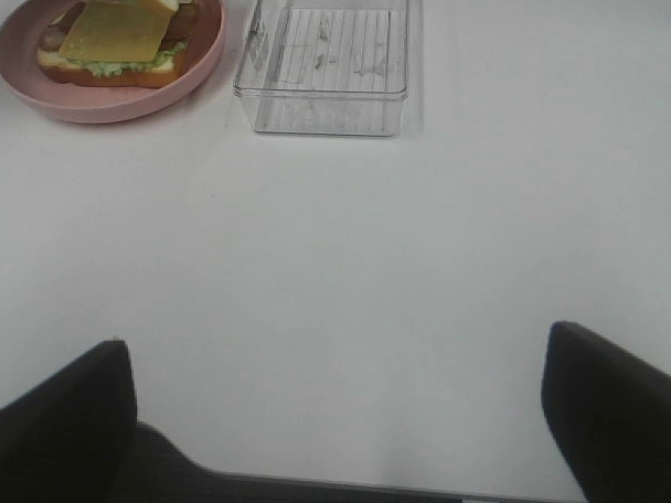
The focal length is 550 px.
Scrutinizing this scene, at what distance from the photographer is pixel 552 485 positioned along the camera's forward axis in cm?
30.3

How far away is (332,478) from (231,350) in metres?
0.097

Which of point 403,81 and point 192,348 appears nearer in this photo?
point 192,348

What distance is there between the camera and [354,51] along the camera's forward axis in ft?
1.628

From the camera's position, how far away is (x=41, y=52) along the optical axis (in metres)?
0.474

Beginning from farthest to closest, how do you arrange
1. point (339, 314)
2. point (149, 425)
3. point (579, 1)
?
point (579, 1), point (339, 314), point (149, 425)

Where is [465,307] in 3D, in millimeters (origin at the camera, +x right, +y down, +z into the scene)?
(83, 35, 356)

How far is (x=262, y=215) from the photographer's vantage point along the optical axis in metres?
0.401

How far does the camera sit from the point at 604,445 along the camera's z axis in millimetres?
100

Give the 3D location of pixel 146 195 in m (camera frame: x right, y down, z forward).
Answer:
(-0.143, -0.042, 0.416)

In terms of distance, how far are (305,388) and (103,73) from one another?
31.6cm

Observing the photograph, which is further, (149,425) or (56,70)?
(56,70)

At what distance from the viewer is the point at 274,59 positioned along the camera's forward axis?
50.0 cm

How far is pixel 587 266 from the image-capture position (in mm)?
368

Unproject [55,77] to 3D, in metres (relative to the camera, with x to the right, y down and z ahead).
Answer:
(-0.241, -0.150, 0.471)

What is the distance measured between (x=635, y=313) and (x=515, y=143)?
0.151 meters

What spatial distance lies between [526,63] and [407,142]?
0.452 ft

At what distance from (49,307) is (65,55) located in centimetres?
22.8

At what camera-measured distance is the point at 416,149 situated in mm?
428

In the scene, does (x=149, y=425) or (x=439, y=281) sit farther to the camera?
(x=439, y=281)

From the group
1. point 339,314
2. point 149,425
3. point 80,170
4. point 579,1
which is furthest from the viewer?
point 579,1

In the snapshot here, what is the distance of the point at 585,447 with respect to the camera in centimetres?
10.7

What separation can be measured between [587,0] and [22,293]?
53.6cm
